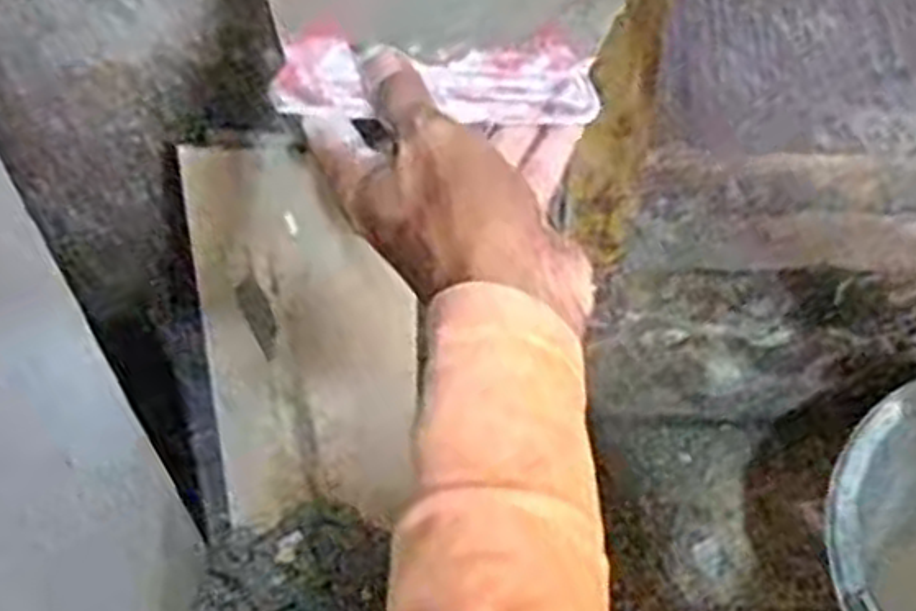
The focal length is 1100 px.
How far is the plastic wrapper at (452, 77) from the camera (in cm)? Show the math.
Opposite edges: (269, 87), (593, 83)
Actual span ~ 14.2 cm
Span in the image = sqrt((593 - 269)**2 + (87 - 83)**2) = 324 px
Distance = focal length * actual span / span in the image = 1100 * 14.2 / 324 = 48.2 cm
